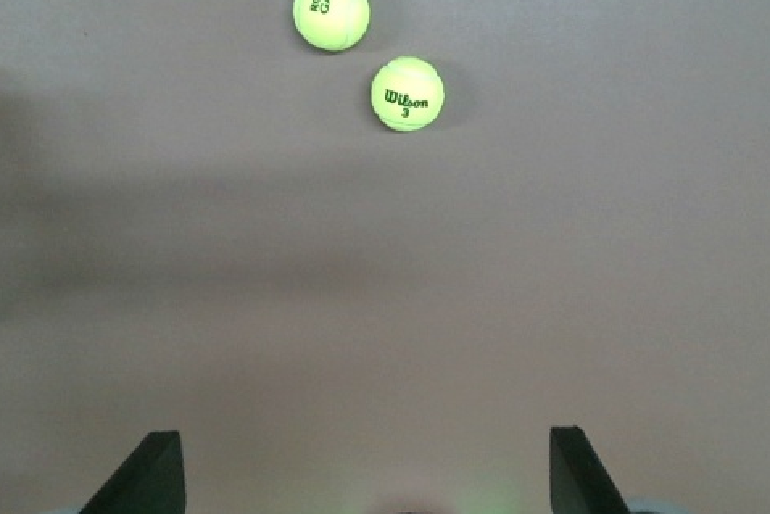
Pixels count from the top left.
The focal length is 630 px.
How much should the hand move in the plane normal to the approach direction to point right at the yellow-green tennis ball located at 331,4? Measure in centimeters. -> left 5.2 centimeters, up 19.4 centimeters
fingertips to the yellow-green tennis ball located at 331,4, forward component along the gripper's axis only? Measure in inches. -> 15.5 inches
